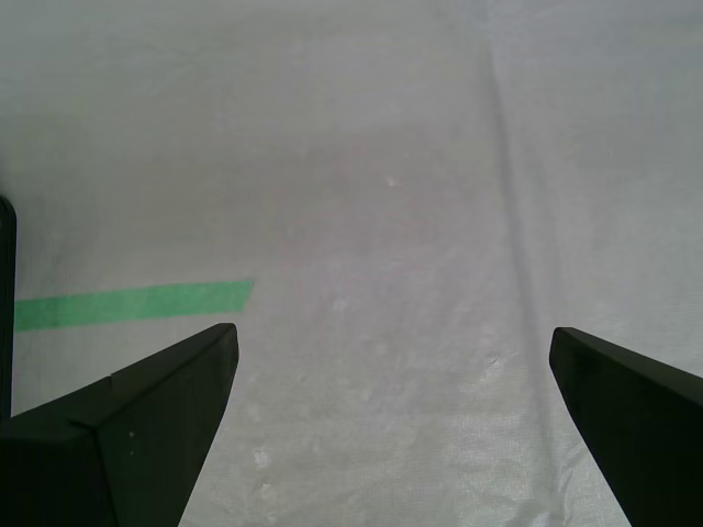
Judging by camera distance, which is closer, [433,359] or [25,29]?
[433,359]

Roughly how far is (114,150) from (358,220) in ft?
0.531

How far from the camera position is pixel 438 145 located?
26.8cm

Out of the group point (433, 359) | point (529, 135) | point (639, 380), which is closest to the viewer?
point (639, 380)

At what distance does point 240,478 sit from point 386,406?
0.300 ft

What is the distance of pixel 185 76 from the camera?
275 millimetres

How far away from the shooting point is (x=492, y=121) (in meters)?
0.271

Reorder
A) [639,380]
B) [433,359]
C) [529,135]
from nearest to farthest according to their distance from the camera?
[639,380] < [433,359] < [529,135]

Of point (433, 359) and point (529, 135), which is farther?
point (529, 135)

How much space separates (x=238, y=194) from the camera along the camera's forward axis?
0.862 feet

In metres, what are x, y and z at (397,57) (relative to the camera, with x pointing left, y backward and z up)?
(-0.024, -0.277, 0.136)

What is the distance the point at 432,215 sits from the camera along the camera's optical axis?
261 millimetres

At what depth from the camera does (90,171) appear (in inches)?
10.43

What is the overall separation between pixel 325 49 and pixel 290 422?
9.25 inches

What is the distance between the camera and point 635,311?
0.828ft

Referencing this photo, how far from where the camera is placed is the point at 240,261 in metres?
0.256

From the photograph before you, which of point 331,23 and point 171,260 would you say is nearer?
point 171,260

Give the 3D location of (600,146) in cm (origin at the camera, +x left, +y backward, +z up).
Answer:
(-15.4, -26.9, 7.6)

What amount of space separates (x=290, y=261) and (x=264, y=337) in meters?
0.047

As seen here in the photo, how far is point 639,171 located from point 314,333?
228 mm

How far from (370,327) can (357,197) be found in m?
0.080

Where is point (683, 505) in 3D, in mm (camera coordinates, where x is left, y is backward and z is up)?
(-53, -69, -39)

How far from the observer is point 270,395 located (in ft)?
0.802
